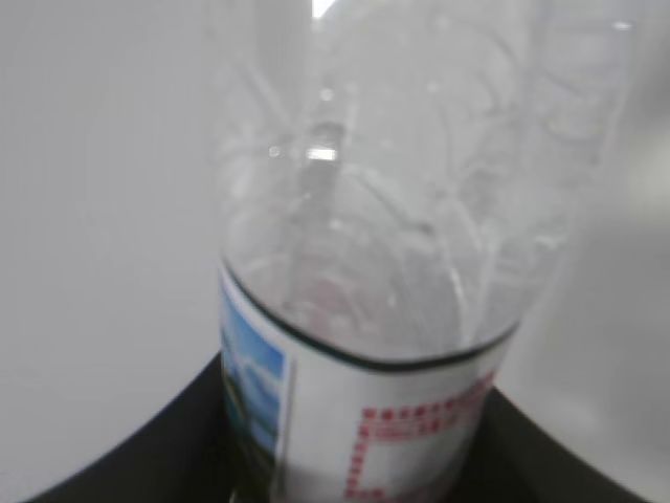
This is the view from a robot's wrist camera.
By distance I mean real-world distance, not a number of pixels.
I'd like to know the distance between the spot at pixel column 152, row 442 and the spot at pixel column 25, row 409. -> 270 millimeters
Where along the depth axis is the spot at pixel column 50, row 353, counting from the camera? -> 301 millimeters
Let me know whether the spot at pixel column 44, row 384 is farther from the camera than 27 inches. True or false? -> False
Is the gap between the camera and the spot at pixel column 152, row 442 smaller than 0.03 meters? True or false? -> False
